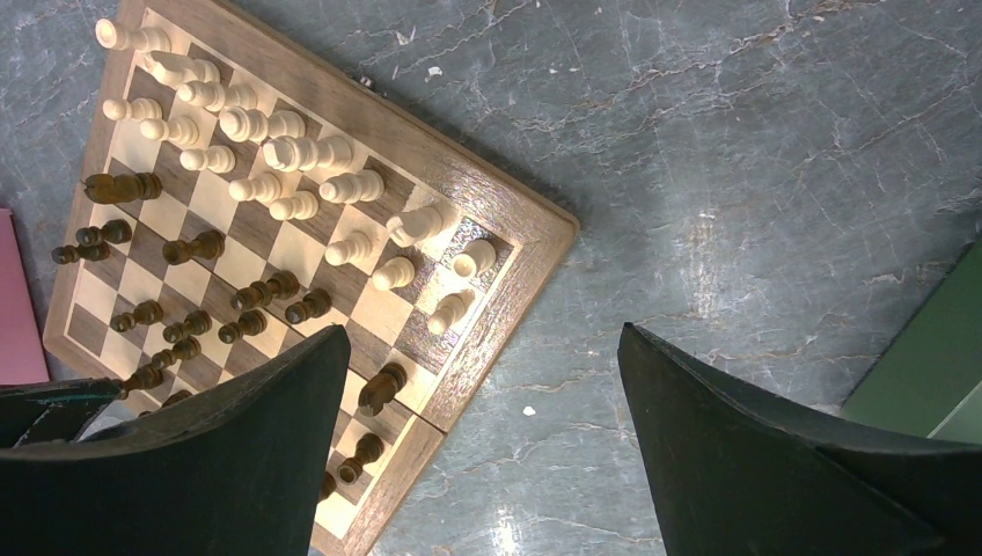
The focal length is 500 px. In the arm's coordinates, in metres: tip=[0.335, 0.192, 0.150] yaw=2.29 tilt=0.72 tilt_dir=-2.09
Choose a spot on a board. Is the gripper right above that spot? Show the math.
Board: pixel (431, 173)
Spot straight below the gripper: (544, 268)
Offset right in the picture ~ -0.058 m
Offset up in the picture ~ 0.049 m
Picture right, in the arm's axes = (cos(yaw), sin(yaw)) = (cos(2.29), sin(2.29)) = (-0.659, 0.752)
Picture up, in the arm's axes = (-sin(yaw), cos(yaw)) = (-0.752, -0.659)
Move = offset right * picture right + offset up * picture up = -0.058 * (-0.659, 0.752) + 0.049 * (-0.752, -0.659) = (0.001, -0.076) m
Goal = tip + move = (0.335, 0.192) + (0.001, -0.076) = (0.336, 0.116) m
Distance to move = sqrt(0.001**2 + (-0.076)**2) = 0.076 m
Lined up (within 0.02 m)? 0.076 >= 0.02, so no
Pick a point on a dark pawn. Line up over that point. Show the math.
Dark pawn: pixel (369, 446)
Spot straight below the gripper: (544, 268)
Offset right in the picture ~ -0.104 m
Offset up in the picture ~ -0.113 m
Picture right, in the arm's axes = (cos(yaw), sin(yaw)) = (cos(2.29), sin(2.29)) = (-0.659, 0.752)
Picture up, in the arm's axes = (-sin(yaw), cos(yaw)) = (-0.752, -0.659)
Move = offset right * picture right + offset up * picture up = -0.104 * (-0.659, 0.752) + (-0.113) * (-0.752, -0.659) = (0.154, -0.004) m
Goal = tip + move = (0.335, 0.192) + (0.154, -0.004) = (0.489, 0.188) m
Distance to move = sqrt(0.154**2 + (-0.004)**2) = 0.154 m
Lined up already (within 0.02 m)? 0.154 >= 0.02, so no
